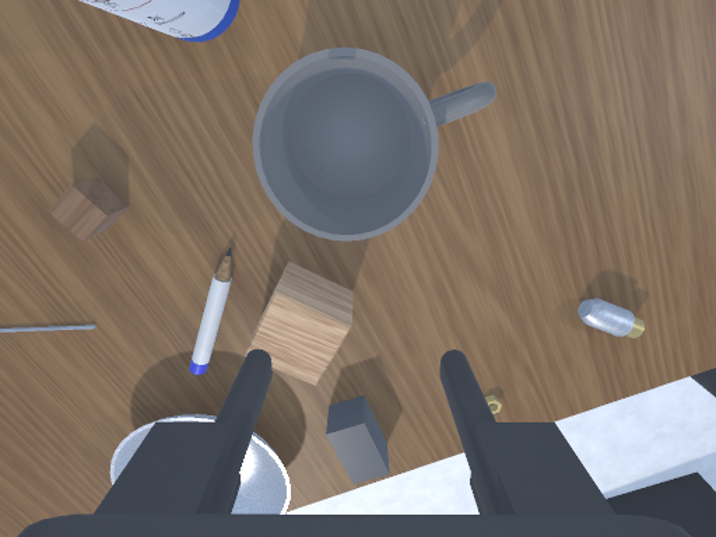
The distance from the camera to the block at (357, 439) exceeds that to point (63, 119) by 6 centimeters.
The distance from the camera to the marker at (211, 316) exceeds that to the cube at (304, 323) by 4 centimeters.
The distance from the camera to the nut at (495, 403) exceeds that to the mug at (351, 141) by 7 centimeters.
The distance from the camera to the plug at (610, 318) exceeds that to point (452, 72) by 4 centimeters.
